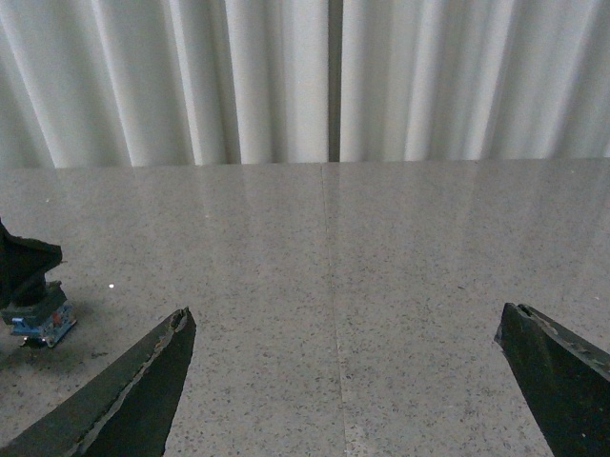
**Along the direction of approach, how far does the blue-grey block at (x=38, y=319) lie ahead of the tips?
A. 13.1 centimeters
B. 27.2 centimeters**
A.

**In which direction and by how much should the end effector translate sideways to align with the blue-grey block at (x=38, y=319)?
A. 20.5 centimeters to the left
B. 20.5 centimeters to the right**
A.

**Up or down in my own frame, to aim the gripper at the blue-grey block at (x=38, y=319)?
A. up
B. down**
B.

